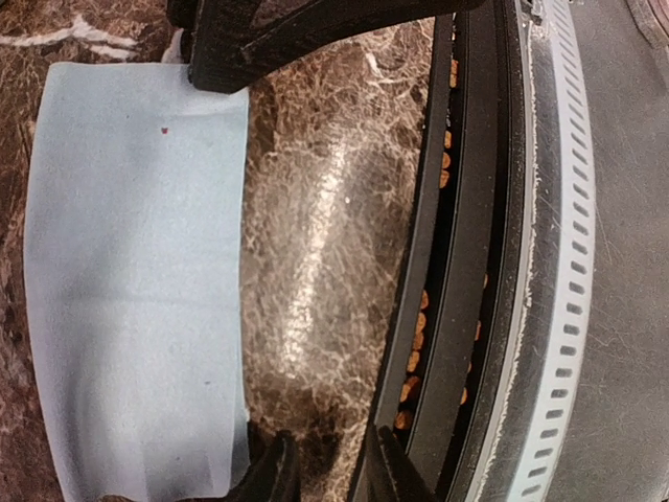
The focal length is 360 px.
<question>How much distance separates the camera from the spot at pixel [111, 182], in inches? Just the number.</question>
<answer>3.6</answer>
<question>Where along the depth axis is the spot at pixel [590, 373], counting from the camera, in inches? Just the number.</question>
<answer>6.2</answer>
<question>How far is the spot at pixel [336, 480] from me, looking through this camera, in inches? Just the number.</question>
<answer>4.2</answer>
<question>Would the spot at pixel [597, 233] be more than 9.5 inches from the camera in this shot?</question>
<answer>No</answer>
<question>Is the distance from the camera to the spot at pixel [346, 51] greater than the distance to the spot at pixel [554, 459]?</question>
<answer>No</answer>
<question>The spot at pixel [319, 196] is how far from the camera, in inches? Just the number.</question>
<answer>4.4</answer>
